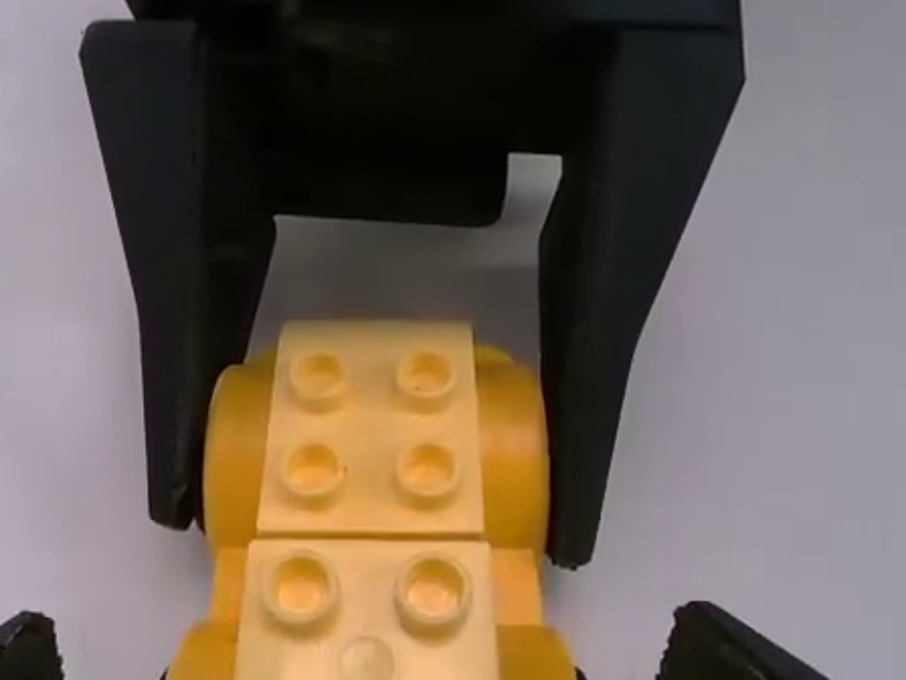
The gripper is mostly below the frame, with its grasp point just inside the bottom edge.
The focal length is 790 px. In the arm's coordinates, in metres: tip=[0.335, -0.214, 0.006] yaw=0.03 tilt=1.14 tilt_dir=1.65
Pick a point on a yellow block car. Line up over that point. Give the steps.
Yellow block car: pixel (363, 660)
Spot straight below the gripper: (364, 657)
Gap right in the image ≈ 0.000 m
Gap up in the image ≈ 0.000 m
Image right, in the arm's axes = (cos(yaw), sin(yaw)) = (cos(0.03), sin(0.03)) = (1.000, 0.030)
Image up, in the arm's axes = (-sin(yaw), cos(yaw)) = (-0.030, 1.000)
Move = gap right · image right + gap up · image up = 0.000 · (1.000, 0.030) + 0.000 · (-0.030, 1.000) = (0.000, 0.000) m
Goal = tip + move = (0.335, -0.214) + (0.000, 0.000) = (0.335, -0.214) m
Length of the move = √(0.000² + 0.000²) = 0.000 m
Lined up to begin with (within 0.02 m)? 0.000 < 0.02, so yes
